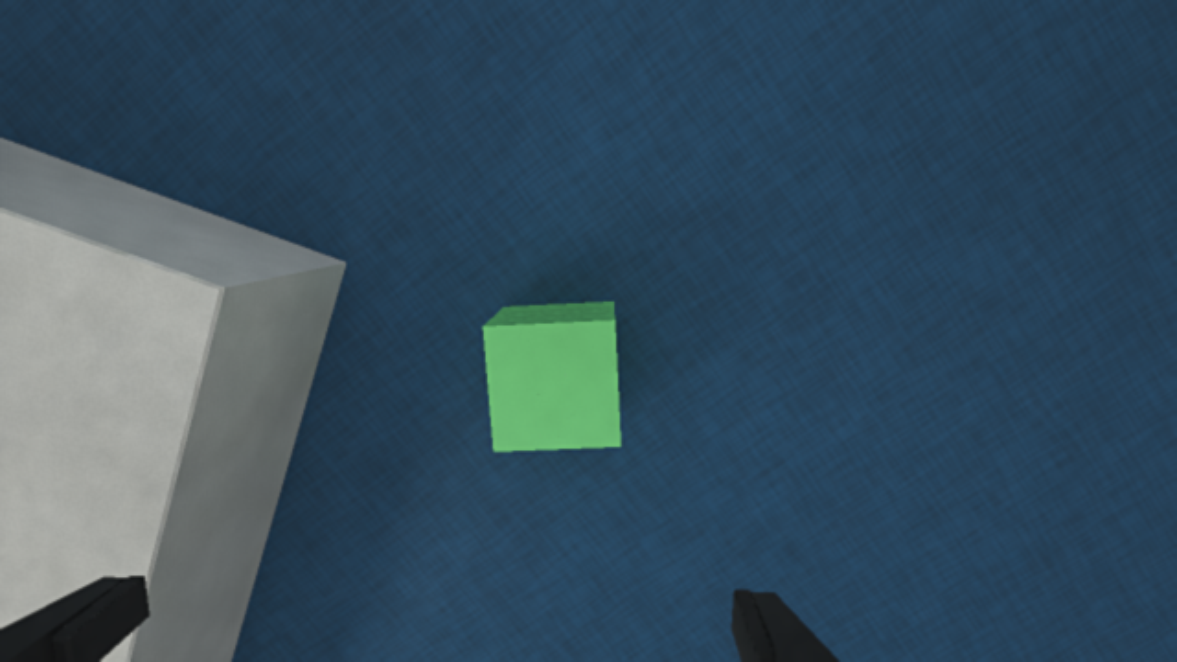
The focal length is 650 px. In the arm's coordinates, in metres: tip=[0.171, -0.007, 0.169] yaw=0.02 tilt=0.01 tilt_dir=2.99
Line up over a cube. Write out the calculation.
Cube: pixel (552, 377)
Going straight down, the gripper lands at: (526, 397)
Gap right in the image ≈ 0.008 m
Gap up in the image ≈ 0.007 m
Image right, in the arm's axes = (cos(yaw), sin(yaw)) = (cos(0.02), sin(0.02)) = (1.000, 0.020)
Image up, in the arm's axes = (-sin(yaw), cos(yaw)) = (-0.020, 1.000)
Move = gap right * image right + gap up * image up = 0.008 * (1.000, 0.020) + 0.007 * (-0.020, 1.000) = (0.008, 0.007) m
Goal = tip + move = (0.171, -0.007) + (0.008, 0.007) = (0.179, 0.000) m
Distance to move = sqrt(0.008^2 + 0.007^2) = 0.011 m
Lined up before the move (within 0.02 m)? 0.011 < 0.02, so yes
